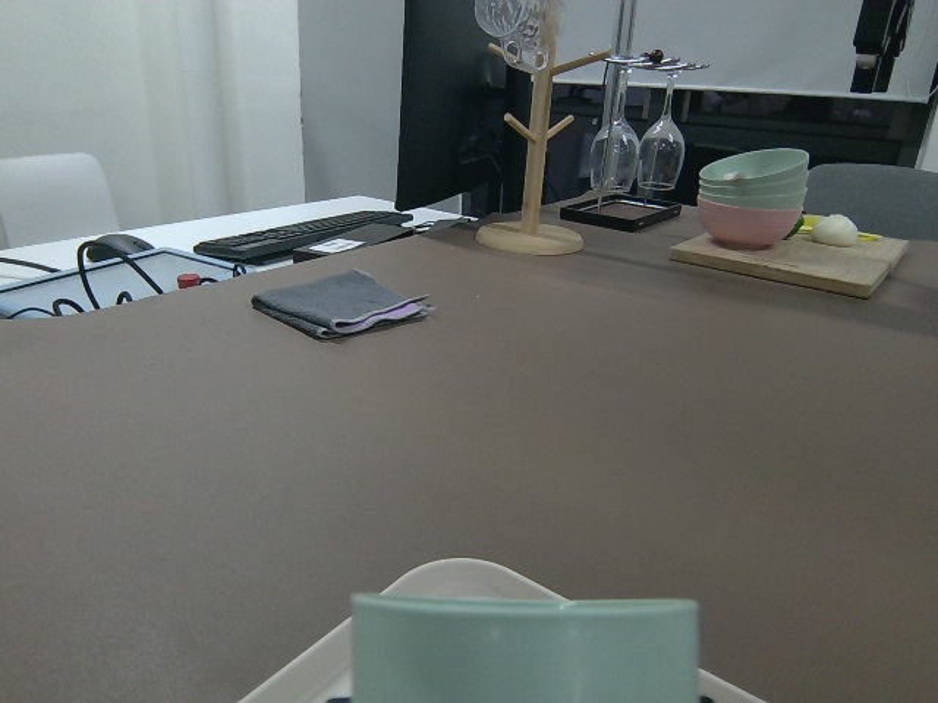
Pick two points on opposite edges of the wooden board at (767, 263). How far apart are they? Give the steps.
True span ≈ 25.3 cm
Endpoints: (680, 261), (891, 268)
Span in pixels = sqrt((891 - 680)^2 + (268 - 261)^2) = 211 px
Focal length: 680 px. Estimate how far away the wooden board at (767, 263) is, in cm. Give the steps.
Depth = focal length * true span / span in pixels = 680 * 25.3 / 211 = 81.5 cm
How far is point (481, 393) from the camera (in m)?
0.496
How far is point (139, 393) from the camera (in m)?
0.470
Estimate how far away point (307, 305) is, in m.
0.624
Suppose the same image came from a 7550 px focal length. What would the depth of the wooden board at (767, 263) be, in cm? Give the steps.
Depth = focal length * true span / span in pixels = 7550 * 25.3 / 211 = 905.3 cm
